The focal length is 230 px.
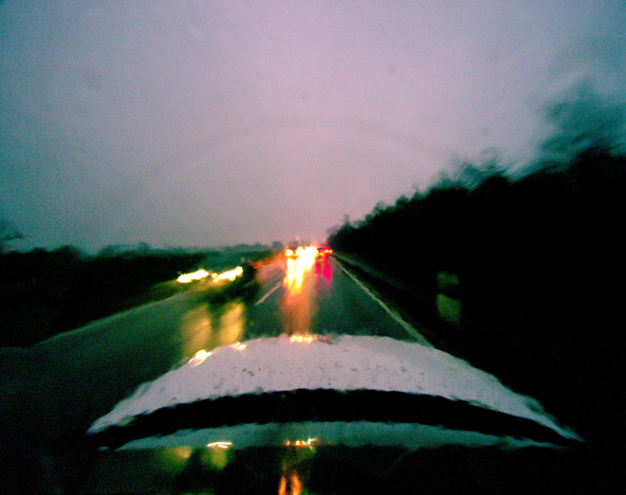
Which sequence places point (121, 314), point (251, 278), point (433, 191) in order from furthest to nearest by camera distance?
point (433, 191) > point (251, 278) > point (121, 314)

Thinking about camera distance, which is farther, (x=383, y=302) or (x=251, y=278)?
(x=251, y=278)

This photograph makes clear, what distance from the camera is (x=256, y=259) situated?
10.5 metres

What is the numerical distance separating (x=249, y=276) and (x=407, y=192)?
67.8 ft

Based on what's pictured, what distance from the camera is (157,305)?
734cm

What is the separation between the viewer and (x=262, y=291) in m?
8.07

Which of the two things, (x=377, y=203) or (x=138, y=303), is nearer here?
(x=138, y=303)

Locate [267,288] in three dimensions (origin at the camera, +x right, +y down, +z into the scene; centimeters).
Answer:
(-176, 151, 836)

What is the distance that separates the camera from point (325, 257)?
2489 cm

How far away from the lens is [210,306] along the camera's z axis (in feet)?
28.5

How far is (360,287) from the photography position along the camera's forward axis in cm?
905

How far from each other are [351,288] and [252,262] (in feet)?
14.6

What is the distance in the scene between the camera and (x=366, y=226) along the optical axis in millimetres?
37222

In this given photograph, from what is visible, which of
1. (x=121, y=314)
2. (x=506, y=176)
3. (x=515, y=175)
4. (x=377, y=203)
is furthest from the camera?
(x=377, y=203)

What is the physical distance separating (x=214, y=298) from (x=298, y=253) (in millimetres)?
28905

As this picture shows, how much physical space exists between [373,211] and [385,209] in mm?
6256

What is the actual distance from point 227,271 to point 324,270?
16.3m

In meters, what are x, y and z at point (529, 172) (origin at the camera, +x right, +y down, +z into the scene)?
(9.11, -3.13, 10.08)

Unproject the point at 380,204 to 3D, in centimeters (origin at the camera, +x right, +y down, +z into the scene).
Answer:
(896, -585, 3300)

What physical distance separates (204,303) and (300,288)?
365 cm

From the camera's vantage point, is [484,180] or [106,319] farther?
[484,180]

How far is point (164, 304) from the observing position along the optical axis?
301 inches

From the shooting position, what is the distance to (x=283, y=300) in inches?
264
